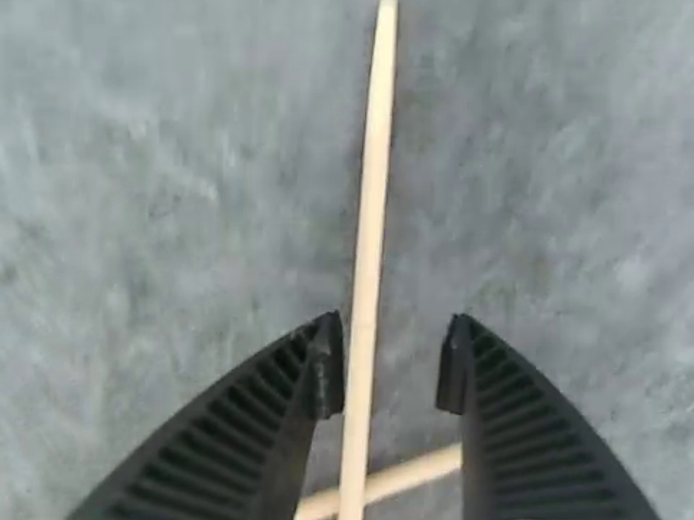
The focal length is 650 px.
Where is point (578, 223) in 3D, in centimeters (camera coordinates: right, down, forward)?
(5.8, -0.9, 15.8)

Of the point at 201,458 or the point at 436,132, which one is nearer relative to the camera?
the point at 201,458

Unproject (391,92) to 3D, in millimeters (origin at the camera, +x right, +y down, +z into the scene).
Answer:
(11, -40, 154)

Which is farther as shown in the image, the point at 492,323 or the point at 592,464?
the point at 492,323

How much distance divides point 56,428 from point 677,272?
15.6 cm

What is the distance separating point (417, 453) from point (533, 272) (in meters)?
0.053

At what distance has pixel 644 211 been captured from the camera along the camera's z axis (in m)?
0.158

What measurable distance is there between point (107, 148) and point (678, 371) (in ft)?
0.494

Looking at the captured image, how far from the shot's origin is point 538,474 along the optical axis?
88 mm

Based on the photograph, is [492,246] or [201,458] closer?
[201,458]

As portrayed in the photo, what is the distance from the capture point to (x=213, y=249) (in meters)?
0.158

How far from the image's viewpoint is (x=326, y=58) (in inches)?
6.11

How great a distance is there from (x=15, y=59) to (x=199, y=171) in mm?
49

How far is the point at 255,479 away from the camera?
3.55 inches

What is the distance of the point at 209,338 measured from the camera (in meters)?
0.159

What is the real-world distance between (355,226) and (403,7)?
0.054m

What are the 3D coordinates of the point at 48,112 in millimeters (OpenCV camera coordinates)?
(-70, -35, 156)

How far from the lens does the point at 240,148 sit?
0.514ft

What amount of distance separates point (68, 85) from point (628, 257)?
0.464 ft

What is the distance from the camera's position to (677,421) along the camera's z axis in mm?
161

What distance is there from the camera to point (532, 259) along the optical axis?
0.518 ft
